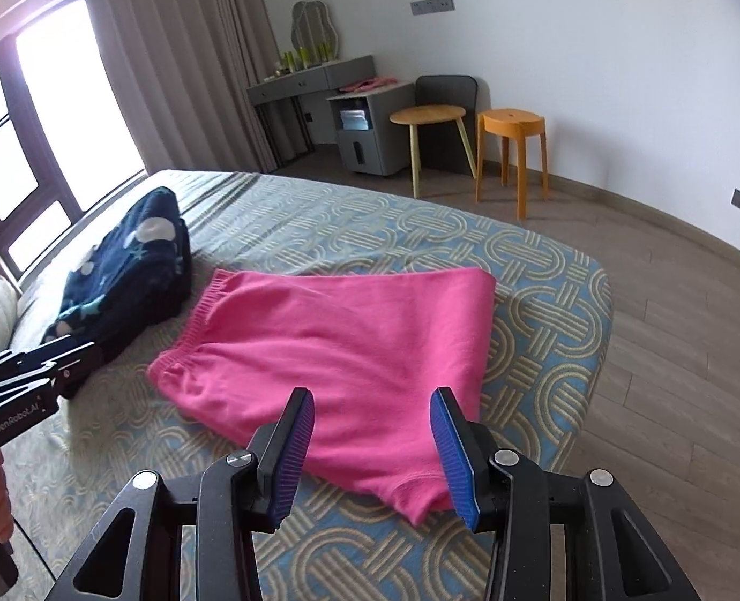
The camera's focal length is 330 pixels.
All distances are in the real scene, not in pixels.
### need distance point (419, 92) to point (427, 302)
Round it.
164 cm

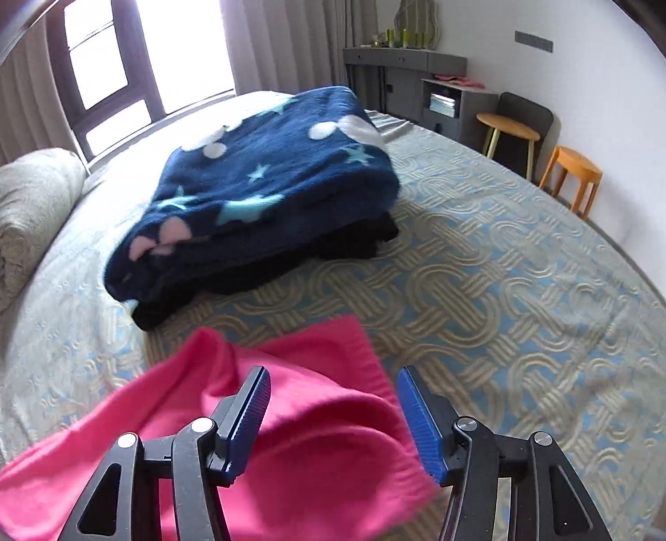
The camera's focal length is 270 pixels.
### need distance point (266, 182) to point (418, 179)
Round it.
21 cm

